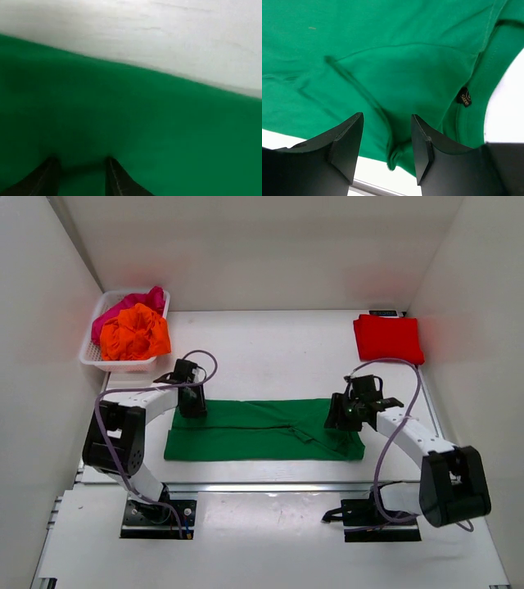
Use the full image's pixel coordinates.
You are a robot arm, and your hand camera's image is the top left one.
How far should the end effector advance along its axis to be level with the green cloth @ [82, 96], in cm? 1.5 cm.
